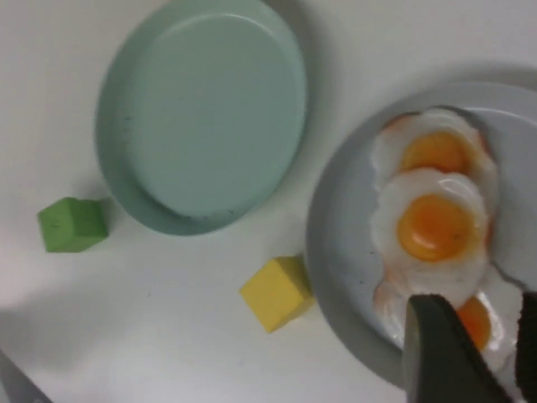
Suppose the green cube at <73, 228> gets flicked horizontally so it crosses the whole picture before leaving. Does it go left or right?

right

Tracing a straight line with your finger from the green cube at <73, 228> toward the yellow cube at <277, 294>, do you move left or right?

right

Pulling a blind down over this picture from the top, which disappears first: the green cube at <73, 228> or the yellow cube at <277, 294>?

the green cube

